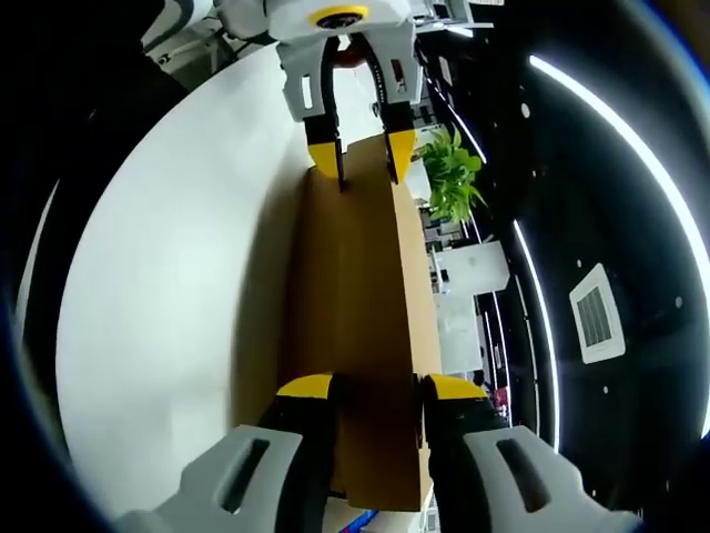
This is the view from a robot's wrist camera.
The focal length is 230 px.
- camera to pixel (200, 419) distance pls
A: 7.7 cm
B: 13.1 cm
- A
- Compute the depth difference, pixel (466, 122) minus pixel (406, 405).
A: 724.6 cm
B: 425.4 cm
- B
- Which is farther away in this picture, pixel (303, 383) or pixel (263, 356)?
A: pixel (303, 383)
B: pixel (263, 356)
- B
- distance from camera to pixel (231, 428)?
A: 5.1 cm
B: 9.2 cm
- B
